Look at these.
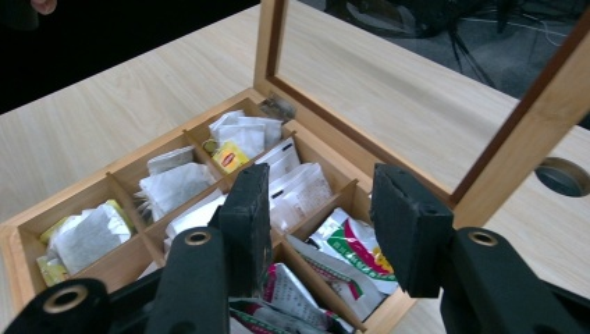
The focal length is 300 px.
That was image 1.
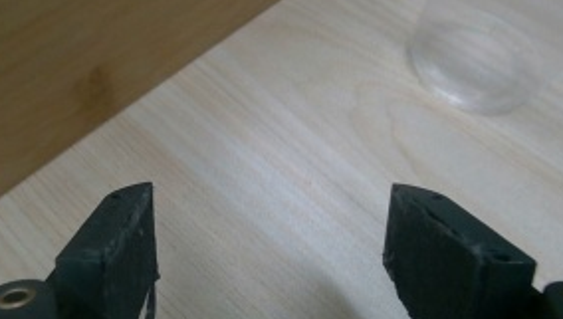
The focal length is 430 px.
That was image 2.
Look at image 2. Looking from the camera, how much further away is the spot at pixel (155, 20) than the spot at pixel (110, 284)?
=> 65 mm
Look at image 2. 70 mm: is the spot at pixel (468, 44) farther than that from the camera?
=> yes
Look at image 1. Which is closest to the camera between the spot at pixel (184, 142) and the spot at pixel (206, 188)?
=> the spot at pixel (206, 188)
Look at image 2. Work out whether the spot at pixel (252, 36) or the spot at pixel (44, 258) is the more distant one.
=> the spot at pixel (252, 36)
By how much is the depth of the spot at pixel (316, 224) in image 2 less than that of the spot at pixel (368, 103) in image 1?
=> 255 mm
